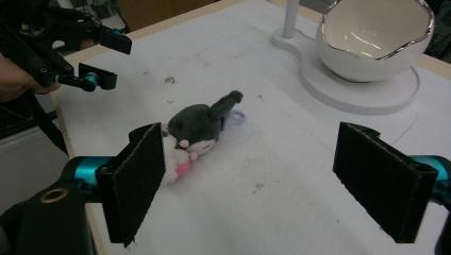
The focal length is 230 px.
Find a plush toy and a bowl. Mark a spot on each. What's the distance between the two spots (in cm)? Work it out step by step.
Plush toy: pixel (191, 131), depth ≈ 24.5 cm
Bowl: pixel (374, 33), depth ≈ 34.4 cm
Gap across the image ≈ 29.7 cm
Depth gap = 34.4 - 24.5 = 9.9 cm
Straight-line distance = √(gap across the image² + depth gap²) = √(29.7² + 9.9²) = 31.3 cm
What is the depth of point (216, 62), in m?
0.416
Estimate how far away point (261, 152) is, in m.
0.281
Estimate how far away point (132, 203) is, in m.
0.071
